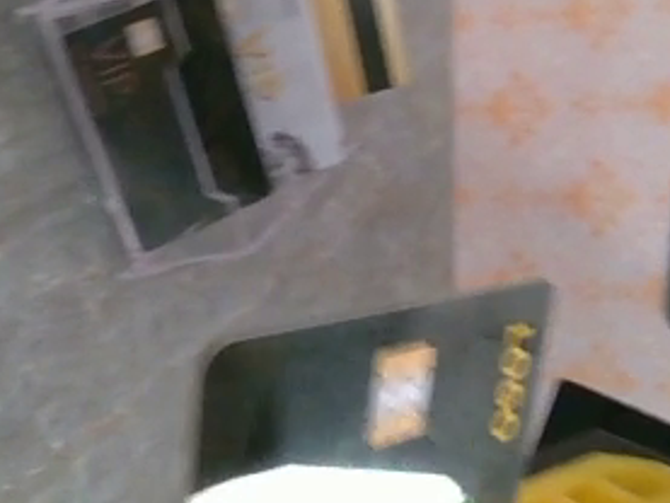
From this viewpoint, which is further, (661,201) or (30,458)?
(661,201)

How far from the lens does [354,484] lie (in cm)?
10.4

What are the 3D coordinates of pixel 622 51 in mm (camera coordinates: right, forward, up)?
(215, 723, 150)

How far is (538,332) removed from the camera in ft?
0.378

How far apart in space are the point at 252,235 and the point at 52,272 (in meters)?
0.139

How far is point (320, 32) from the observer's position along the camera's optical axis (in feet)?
1.152

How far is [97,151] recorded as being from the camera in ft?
1.041

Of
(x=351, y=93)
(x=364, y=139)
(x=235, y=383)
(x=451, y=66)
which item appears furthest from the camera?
(x=451, y=66)

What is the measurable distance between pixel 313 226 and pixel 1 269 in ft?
0.749

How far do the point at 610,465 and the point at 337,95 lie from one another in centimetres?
24.2

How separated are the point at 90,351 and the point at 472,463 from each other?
23.9cm

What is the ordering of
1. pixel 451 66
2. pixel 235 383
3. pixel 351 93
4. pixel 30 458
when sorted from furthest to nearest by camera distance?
pixel 451 66 → pixel 351 93 → pixel 30 458 → pixel 235 383

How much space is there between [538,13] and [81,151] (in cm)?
51.4

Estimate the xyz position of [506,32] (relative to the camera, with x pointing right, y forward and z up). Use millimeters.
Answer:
(135, 756, 174)

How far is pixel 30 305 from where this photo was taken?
0.984ft

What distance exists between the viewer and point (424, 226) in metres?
0.662

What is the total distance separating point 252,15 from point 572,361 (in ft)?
1.624

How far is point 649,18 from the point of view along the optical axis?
71.4cm

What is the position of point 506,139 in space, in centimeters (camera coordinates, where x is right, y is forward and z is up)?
(13.5, 76.2, 9.0)

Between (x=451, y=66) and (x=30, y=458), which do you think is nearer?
(x=30, y=458)

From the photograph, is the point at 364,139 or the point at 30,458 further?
the point at 364,139

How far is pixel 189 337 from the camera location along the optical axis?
39.0cm

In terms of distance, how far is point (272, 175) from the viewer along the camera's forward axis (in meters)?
0.355
